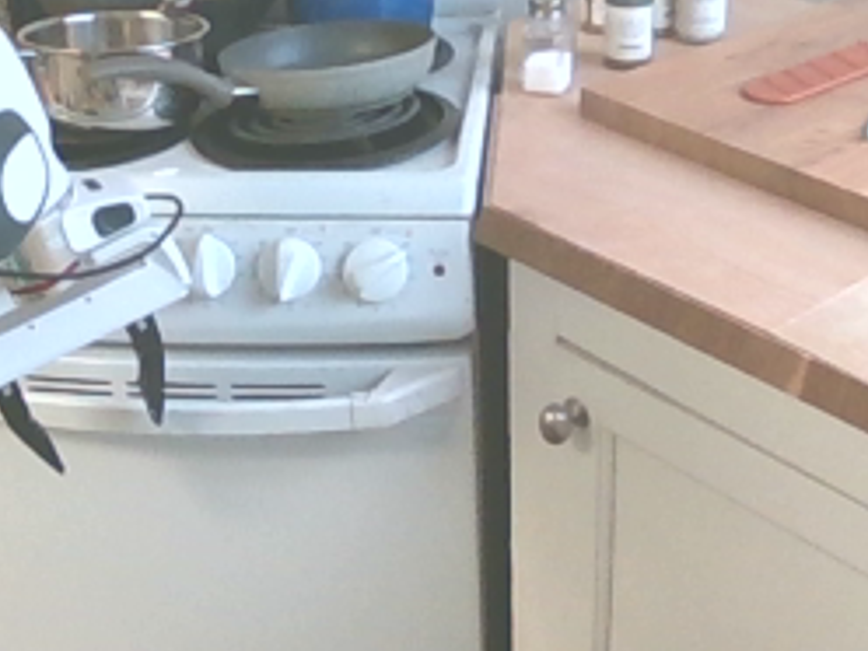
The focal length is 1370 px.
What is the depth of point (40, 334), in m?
0.983
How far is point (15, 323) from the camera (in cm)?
97.3
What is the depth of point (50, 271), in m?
0.943
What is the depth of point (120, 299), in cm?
100.1
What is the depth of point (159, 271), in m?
1.008
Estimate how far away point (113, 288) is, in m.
0.997
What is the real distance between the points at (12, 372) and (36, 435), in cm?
6.2
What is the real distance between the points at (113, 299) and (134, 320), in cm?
3.0
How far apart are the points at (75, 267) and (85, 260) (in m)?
0.010
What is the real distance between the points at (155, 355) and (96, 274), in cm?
8.9
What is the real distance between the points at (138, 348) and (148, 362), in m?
0.016
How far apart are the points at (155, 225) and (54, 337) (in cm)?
10.9
